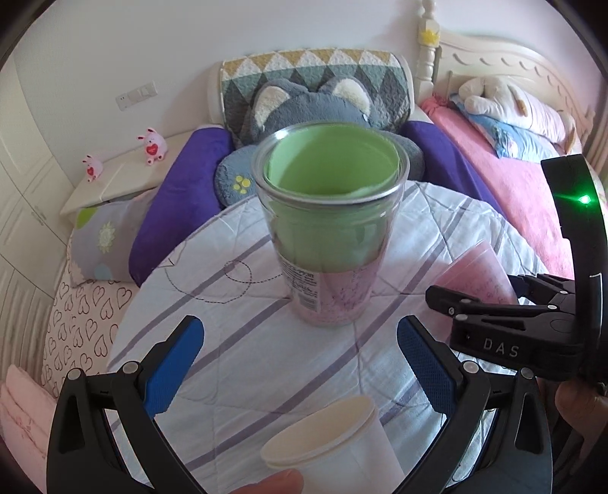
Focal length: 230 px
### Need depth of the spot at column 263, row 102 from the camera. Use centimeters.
62.3 centimeters

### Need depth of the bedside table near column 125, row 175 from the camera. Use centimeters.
84.0 centimeters

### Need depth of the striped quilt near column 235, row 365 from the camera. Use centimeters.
16.6 centimeters

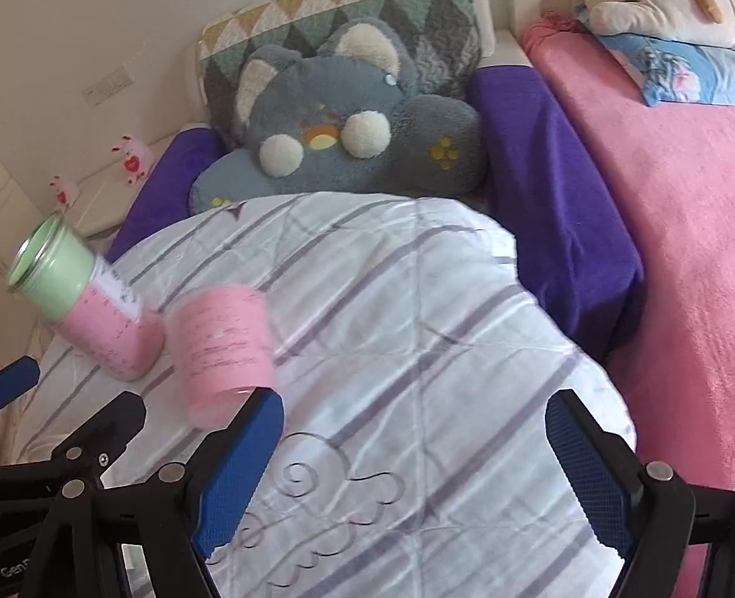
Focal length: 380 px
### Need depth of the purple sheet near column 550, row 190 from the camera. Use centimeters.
43.0 centimeters

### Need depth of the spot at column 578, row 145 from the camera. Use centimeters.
47.9 centimeters

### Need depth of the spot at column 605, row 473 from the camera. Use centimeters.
6.8 centimeters

